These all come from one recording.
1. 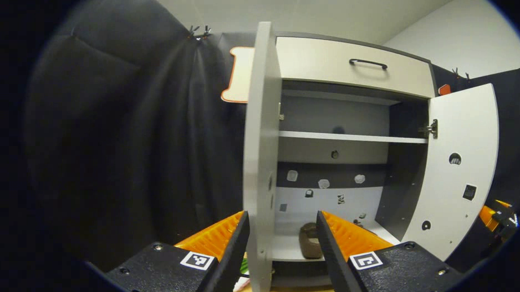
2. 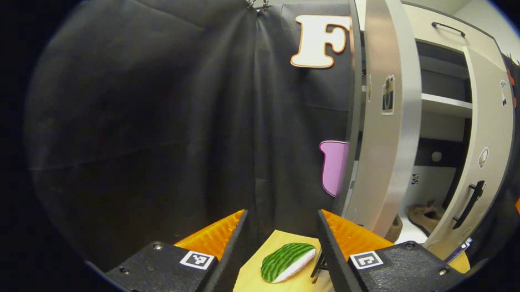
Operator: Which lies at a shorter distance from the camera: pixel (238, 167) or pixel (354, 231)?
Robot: Pixel (354, 231)
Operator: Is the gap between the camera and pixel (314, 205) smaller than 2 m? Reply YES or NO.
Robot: YES
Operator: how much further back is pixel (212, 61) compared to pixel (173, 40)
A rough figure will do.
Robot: Roughly 0.14 m
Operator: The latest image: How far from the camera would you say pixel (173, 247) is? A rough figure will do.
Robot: Roughly 0.07 m
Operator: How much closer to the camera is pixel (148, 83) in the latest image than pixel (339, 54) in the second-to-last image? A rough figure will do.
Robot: 0.07 m
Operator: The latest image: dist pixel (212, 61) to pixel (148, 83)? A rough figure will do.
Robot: Roughly 0.23 m
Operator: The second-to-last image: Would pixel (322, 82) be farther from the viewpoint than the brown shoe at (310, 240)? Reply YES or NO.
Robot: NO
